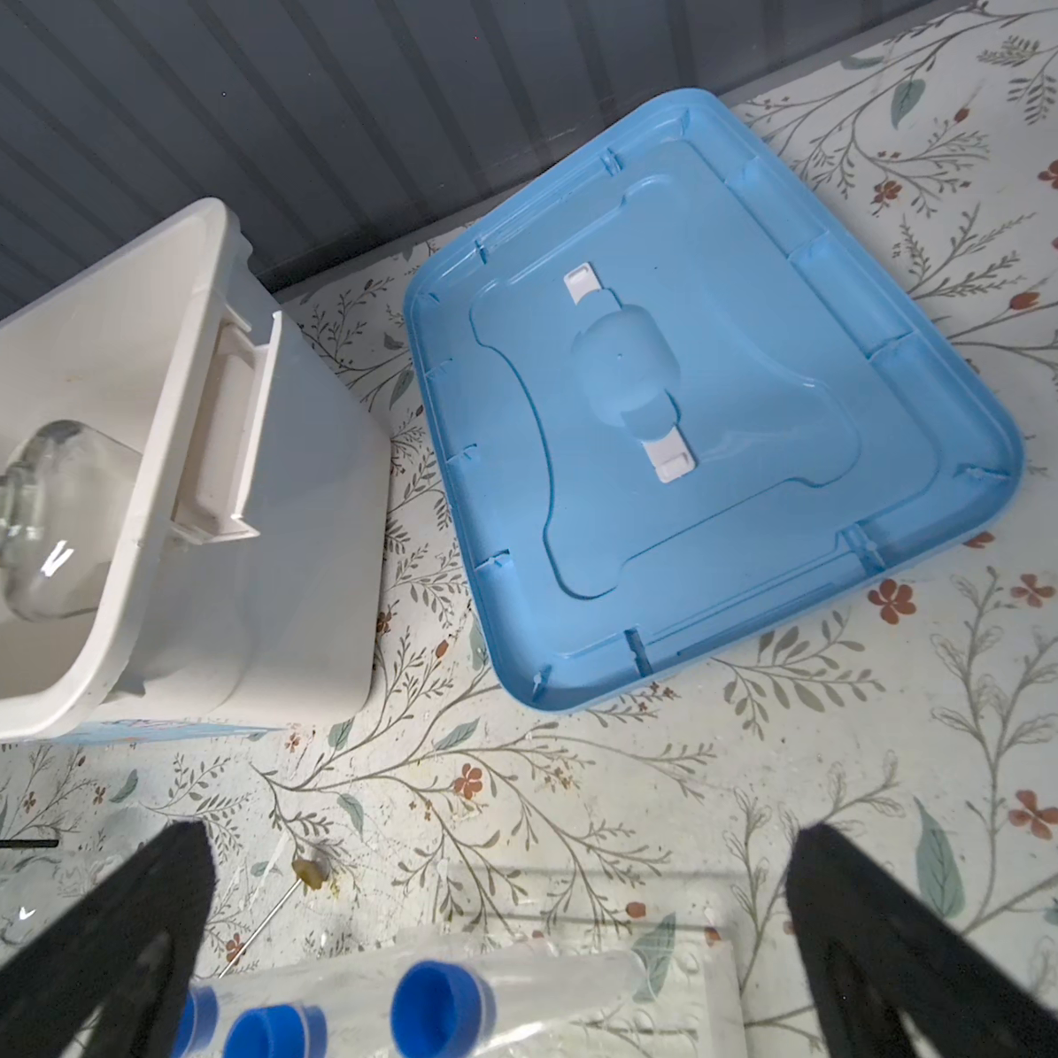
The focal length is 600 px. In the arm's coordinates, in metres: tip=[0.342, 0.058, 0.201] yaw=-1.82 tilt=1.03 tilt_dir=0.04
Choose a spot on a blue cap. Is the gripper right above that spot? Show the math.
Blue cap: at (440, 1001)
Where the gripper would land: (695, 859)
Offset right in the image ≈ -0.028 m
Offset up in the image ≈ -0.024 m
Image right, in the arm's axes = (cos(yaw), sin(yaw)) = (cos(-1.82), sin(-1.82)) = (-0.247, -0.969)
Image up, in the arm's axes = (-sin(yaw), cos(yaw)) = (0.969, -0.247)
Move = offset right × image right + offset up × image up = -0.028 × (-0.247, -0.969) + (-0.024) × (0.969, -0.247) = (-0.016, 0.033) m
Goal = tip + move = (0.342, 0.058) + (-0.016, 0.033) = (0.326, 0.091) m
Length of the move = √((-0.016)² + 0.033²) = 0.037 m
Lined up (within 0.02 m)? 0.037 ≥ 0.02, so no
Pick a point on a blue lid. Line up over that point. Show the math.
Blue lid: at (718, 433)
Where the gripper would land: (695, 859)
Offset right in the image ≈ 0.042 m
Offset up in the image ≈ 0.179 m
Image right, in the arm's axes = (cos(yaw), sin(yaw)) = (cos(-1.82), sin(-1.82)) = (-0.247, -0.969)
Image up, in the arm's axes = (-sin(yaw), cos(yaw)) = (0.969, -0.247)
Move = offset right × image right + offset up × image up = 0.042 × (-0.247, -0.969) + 0.179 × (0.969, -0.247) = (0.163, -0.085) m
Goal = tip + move = (0.342, 0.058) + (0.163, -0.085) = (0.505, -0.027) m
Length of the move = √(0.163² + (-0.085)²) = 0.184 m
Already lined up (within 0.02 m)? 0.184 ≥ 0.02, so no
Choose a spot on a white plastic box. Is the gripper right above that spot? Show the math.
White plastic box: at (227, 632)
Where the gripper would land: (695, 859)
Offset right in the image ≈ -0.155 m
Offset up in the image ≈ 0.078 m
Image right, in the arm's axes = (cos(yaw), sin(yaw)) = (cos(-1.82), sin(-1.82)) = (-0.247, -0.969)
Image up, in the arm's axes = (-sin(yaw), cos(yaw)) = (0.969, -0.247)
Move = offset right × image right + offset up × image up = -0.155 × (-0.247, -0.969) + 0.078 × (0.969, -0.247) = (0.114, 0.131) m
Goal = tip + move = (0.342, 0.058) + (0.114, 0.131) = (0.456, 0.189) m
Length of the move = √(0.114² + 0.131²) = 0.174 m
Lined up (within 0.02 m)? 0.174 ≥ 0.02, so no
